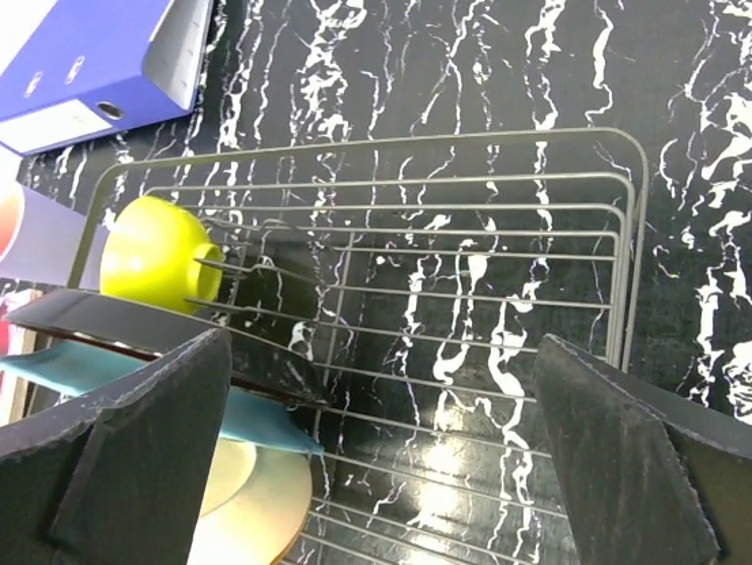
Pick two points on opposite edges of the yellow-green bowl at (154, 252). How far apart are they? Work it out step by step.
Real span ≈ 8.2 cm
Opposite edges: (107, 240), (220, 268)
Apparent span = √((220 − 107)² + (268 − 240)²) = 116 px
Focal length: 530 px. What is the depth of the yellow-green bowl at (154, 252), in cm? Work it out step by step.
Distance from the camera = focal length × real span ÷ apparent span = 530 × 8.2 ÷ 116 = 37.5 cm
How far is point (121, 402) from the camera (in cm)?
9.6
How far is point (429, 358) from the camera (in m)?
0.381
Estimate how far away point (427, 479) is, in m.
0.358
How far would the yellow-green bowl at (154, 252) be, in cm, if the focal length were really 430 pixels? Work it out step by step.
Distance from the camera = focal length × real span ÷ apparent span = 430 × 8.2 ÷ 116 = 30.4 cm
